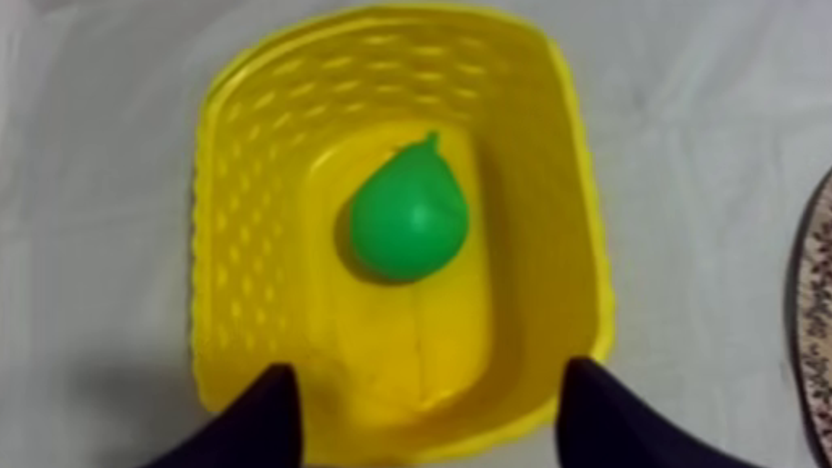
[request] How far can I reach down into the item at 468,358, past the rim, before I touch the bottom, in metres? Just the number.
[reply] 0.110
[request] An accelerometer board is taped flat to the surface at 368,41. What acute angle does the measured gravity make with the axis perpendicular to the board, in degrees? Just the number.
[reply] 86
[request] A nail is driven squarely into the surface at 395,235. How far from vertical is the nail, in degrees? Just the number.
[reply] 38
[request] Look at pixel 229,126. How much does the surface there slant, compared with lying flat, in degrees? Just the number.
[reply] 79
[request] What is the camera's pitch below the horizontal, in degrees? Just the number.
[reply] 71
